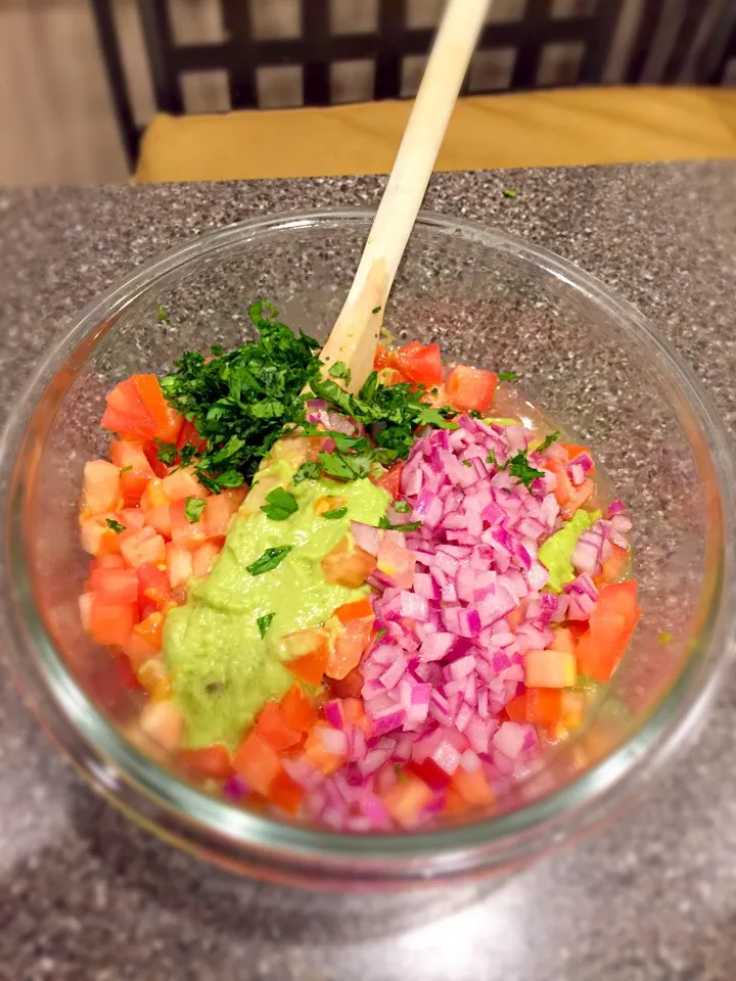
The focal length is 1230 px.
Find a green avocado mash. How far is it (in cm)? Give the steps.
Location: (243, 600)
Edges: (186, 745), (335, 481)
Size in pixels = sqrt((335 - 186)**2 + (745 - 481)**2) = 303 px
Actual size ~ 9.0 cm
Depth = focal length * actual size / size in pixels = 1230 * 9.0 / 303 = 36.5 cm
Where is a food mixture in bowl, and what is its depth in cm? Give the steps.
Location: (350, 579)
Edges: (84, 481), (611, 673)
Size in pixels = sqrt((611 - 84)**2 + (673 - 481)**2) = 561 px
Actual size ~ 17.2 cm
Depth = focal length * actual size / size in pixels = 1230 * 17.2 / 561 = 37.7 cm
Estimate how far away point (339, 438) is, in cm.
39.0
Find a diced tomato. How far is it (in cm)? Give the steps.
Location: (608, 631)
Edges: (590, 676), (630, 579)
Size in pixels = sqrt((630 - 590)**2 + (676 - 579)**2) = 105 px
Actual size ~ 3.2 cm
Depth = focal length * actual size / size in pixels = 1230 * 3.2 / 105 = 37.5 cm
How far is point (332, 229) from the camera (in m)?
0.441
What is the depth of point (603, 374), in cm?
43.0
